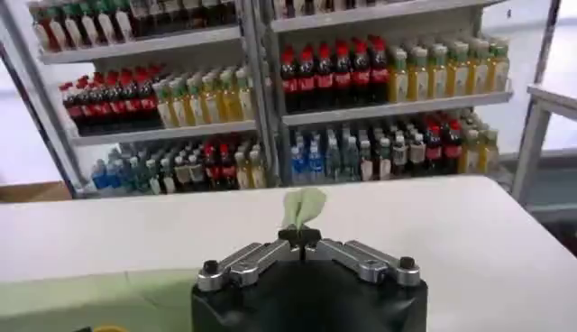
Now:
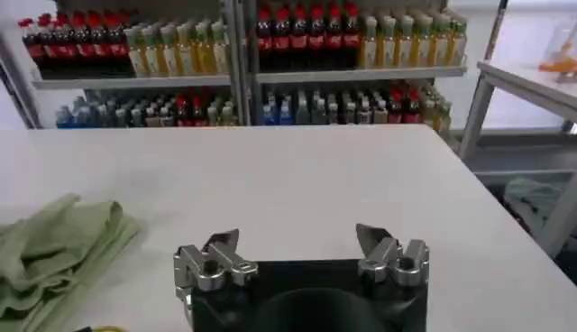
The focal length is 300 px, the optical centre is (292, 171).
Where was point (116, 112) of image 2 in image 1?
[147, 163]
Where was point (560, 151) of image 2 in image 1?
out of view
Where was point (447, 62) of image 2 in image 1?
[489, 89]
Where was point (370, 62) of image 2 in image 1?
[403, 96]
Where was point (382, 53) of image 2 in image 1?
[415, 85]
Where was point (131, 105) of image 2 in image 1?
[160, 155]
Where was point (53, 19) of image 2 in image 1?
[90, 80]
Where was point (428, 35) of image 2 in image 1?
[465, 62]
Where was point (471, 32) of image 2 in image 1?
[514, 54]
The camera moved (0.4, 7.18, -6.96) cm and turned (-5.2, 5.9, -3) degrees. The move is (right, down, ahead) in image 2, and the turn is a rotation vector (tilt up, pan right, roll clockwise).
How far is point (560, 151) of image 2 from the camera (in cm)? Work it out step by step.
In image 1: out of view, so can't triangulate
Depth by eye ≈ 206.4 cm
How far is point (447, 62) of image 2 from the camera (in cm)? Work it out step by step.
In image 1: (489, 89)
Lens distortion: small
Corrected for the turn = (489, 89) rotated by (5.2, -5.9, 3) degrees = (456, 74)
Parallax in y = 74 - 62 = 12 px
Pixels from centre = 74 - 171 = -97 px
Depth = (focal length · move down - pixels from centre · move ahead) / parallax = (300 · 7.18 - (-97) · (-6.96)) / 12 = (2154 - 675.12) / 12 = 1478.88 / 12 = 123.2 cm
